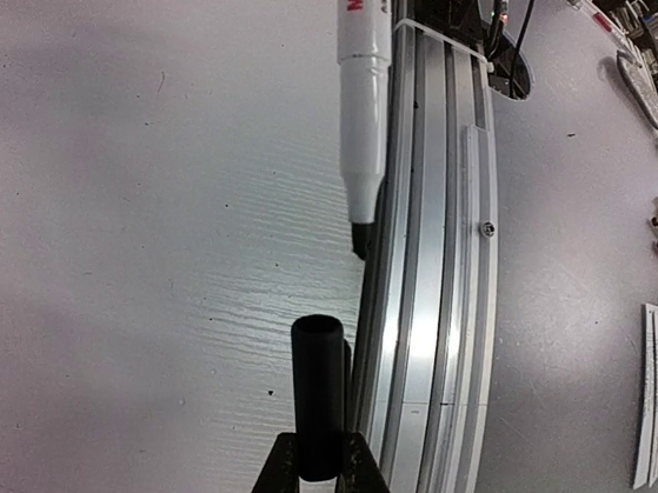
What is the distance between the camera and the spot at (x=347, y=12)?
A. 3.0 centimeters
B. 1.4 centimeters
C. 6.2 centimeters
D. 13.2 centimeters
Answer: C.
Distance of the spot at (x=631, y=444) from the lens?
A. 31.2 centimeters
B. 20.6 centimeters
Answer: A.
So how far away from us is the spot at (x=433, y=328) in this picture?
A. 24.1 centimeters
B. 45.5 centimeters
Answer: A.
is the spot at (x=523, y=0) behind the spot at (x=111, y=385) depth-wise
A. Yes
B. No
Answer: A.
